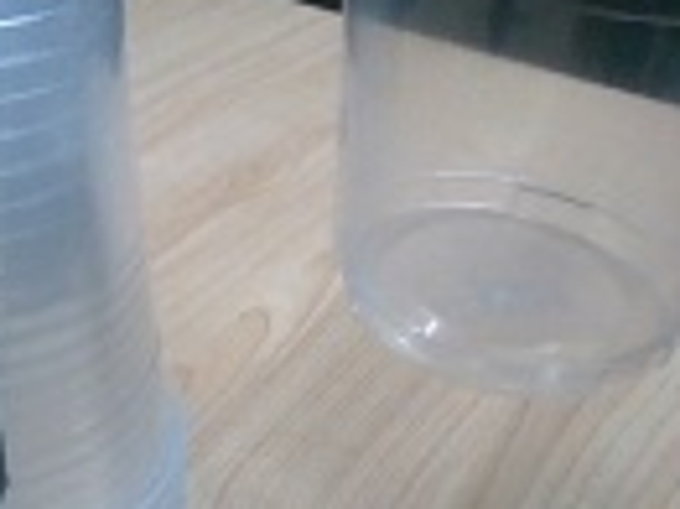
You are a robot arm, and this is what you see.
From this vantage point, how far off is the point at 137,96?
54.3 cm

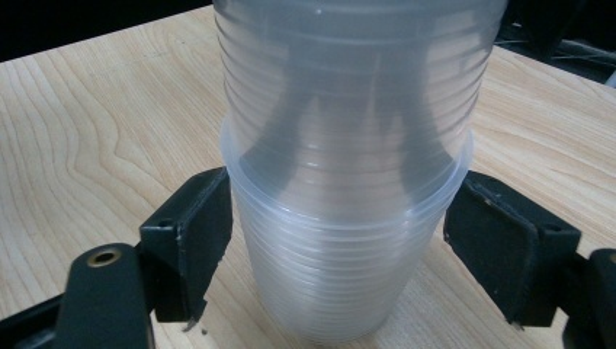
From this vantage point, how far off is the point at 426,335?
13.9 cm

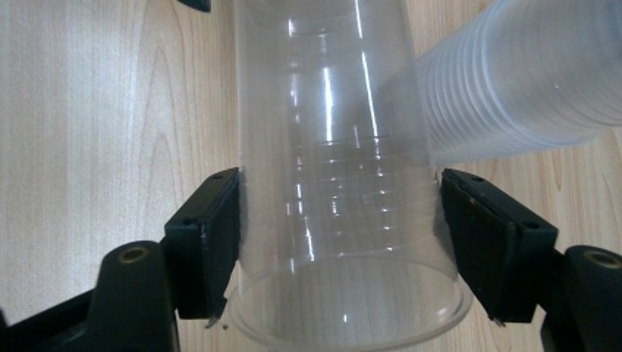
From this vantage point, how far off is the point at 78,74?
16.9 cm

